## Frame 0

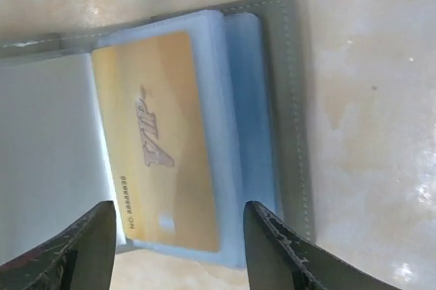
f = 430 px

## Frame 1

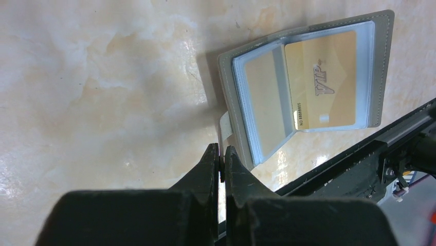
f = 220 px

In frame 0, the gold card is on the left.
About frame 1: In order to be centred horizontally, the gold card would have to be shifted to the left.
